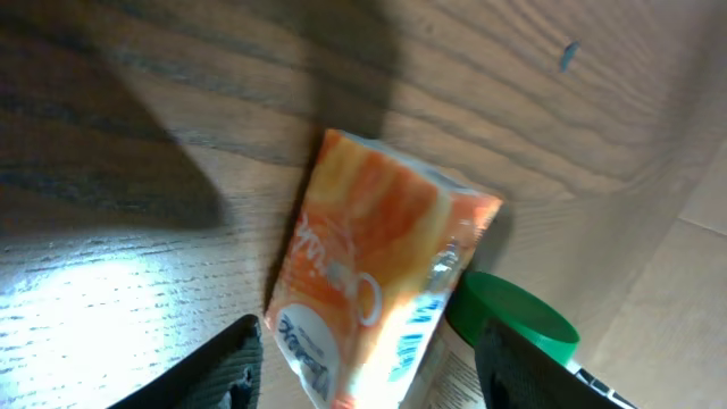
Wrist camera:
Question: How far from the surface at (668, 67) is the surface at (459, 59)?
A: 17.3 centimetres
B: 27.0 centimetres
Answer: B

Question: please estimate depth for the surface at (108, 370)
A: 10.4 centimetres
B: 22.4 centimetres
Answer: A

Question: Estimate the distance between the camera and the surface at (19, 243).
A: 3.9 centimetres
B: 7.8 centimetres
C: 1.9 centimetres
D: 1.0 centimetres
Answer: B

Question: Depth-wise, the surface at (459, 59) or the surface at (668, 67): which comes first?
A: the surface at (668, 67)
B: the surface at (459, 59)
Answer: B

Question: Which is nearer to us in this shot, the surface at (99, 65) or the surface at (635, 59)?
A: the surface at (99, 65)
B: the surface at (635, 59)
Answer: A

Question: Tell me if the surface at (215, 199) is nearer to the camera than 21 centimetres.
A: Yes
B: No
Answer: A

